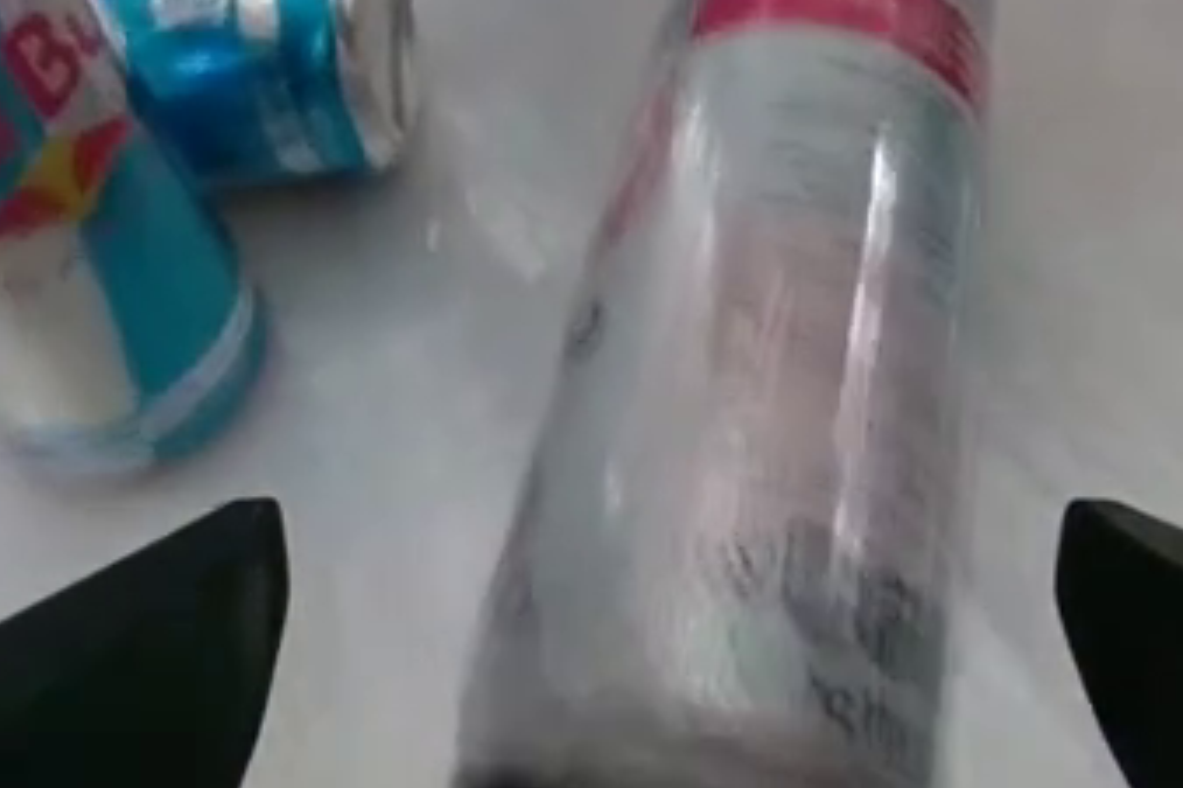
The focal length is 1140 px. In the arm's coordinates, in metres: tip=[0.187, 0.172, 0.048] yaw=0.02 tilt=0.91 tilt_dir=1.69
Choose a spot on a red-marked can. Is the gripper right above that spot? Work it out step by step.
Red-marked can: pixel (782, 530)
Spot straight below the gripper: (700, 578)
Error right in the picture ≈ 0.008 m
Error up in the picture ≈ 0.005 m
Picture right, in the arm's axes = (cos(yaw), sin(yaw)) = (cos(0.02), sin(0.02)) = (1.000, 0.020)
Picture up, in the arm's axes = (-sin(yaw), cos(yaw)) = (-0.020, 1.000)
Move = error right · picture right + error up · picture up = 0.008 · (1.000, 0.020) + 0.005 · (-0.020, 1.000) = (0.008, 0.005) m
Target = tip + move = (0.187, 0.172) + (0.008, 0.005) = (0.195, 0.177) m
Length of the move = √(0.008² + 0.005²) = 0.009 m
Lined up (within 0.02 m)? 0.009 < 0.02, so yes
